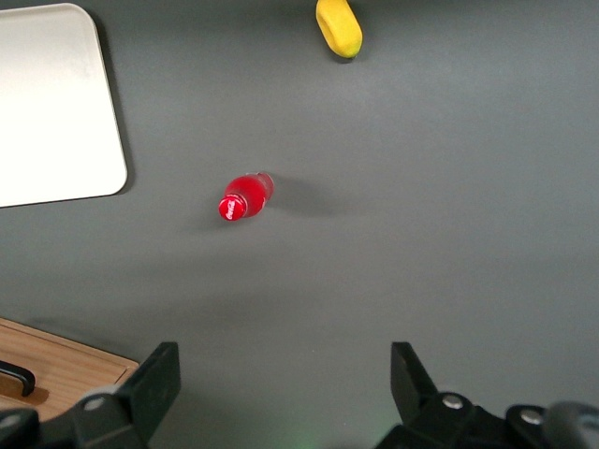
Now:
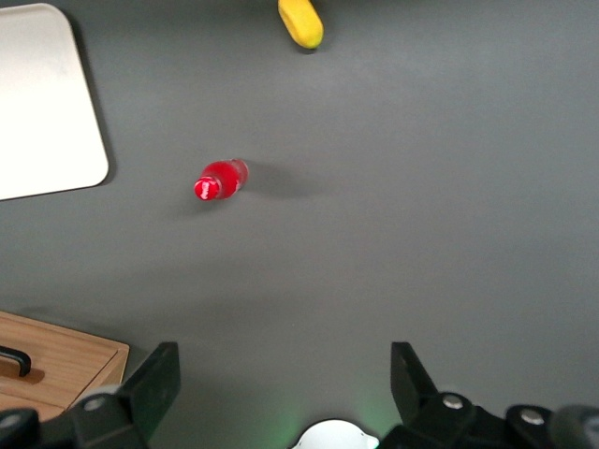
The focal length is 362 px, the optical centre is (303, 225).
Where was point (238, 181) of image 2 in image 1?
[264, 199]
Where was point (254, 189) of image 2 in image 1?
[280, 205]
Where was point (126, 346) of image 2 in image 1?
[136, 364]
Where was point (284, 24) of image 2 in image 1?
[320, 31]
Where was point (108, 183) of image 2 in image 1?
[125, 193]
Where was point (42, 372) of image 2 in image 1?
[46, 392]
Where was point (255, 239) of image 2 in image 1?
[277, 259]
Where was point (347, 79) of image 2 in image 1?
[385, 91]
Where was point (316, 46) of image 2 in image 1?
[354, 55]
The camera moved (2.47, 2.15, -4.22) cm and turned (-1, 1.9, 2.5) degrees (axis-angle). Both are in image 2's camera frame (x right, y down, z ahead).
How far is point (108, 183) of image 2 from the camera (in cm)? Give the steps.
Match in image 1: (125, 193)
Lens distortion: small
Corrected for the turn = (125, 193) rotated by (1, -1.9, -2.5) degrees = (108, 194)
Parallax in y = 194 - 183 = 11 px
Pixels from centre = 194 - 225 = -31 px
Depth = (focal length × move down - pixels from centre × move ahead) / parallax = (362 × 2.15 - (-31) × (-4.22)) / 11 = (778.3 - 130.82) / 11 = 647.48 / 11 = 58.9 cm
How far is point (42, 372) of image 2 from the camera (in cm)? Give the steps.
Match in image 1: (46, 392)
Lens distortion: small
Corrected for the turn = (46, 392) rotated by (1, -1.9, -2.5) degrees = (37, 400)
Parallax in y = 400 - 372 = 28 px
Pixels from centre = 400 - 225 = 175 px
Depth = (focal length × move down - pixels from centre × move ahead) / parallax = (362 × 2.15 - 175 × (-4.22)) / 28 = (778.3 - (-738.5)) / 28 = 1516.8 / 28 = 54.2 cm
